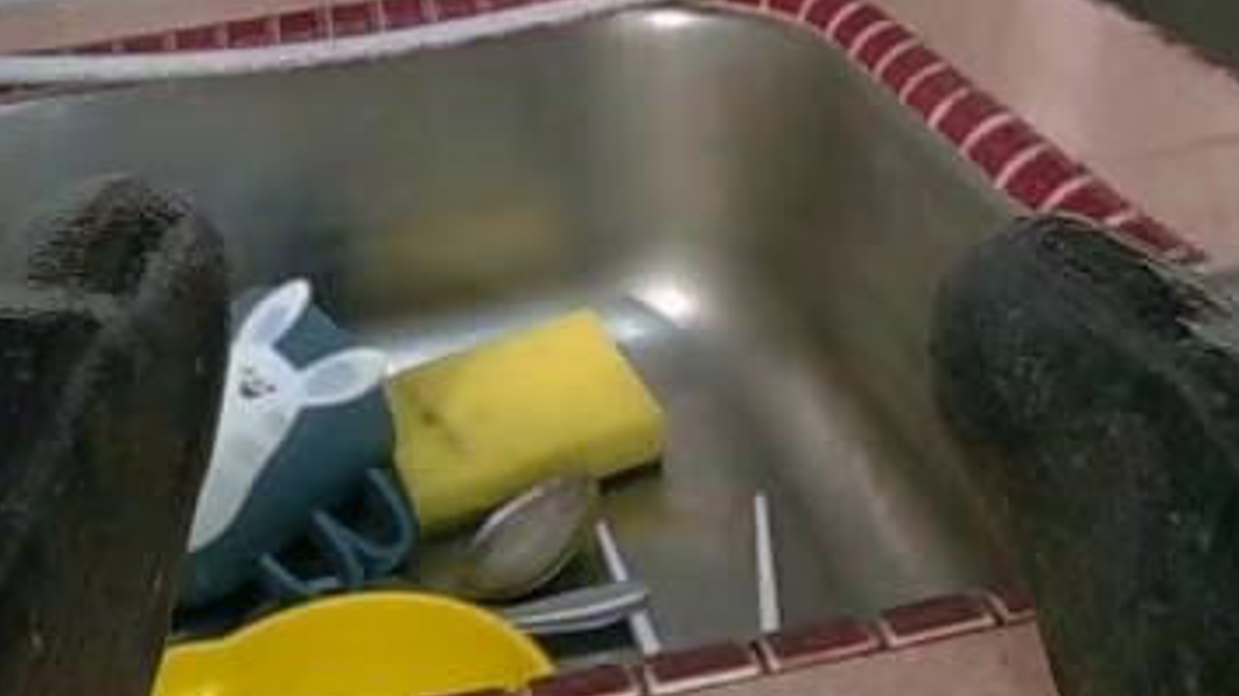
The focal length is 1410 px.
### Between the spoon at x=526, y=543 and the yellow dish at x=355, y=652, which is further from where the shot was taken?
The spoon.

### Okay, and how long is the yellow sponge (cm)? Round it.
9 cm.

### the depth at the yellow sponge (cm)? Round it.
51 cm.

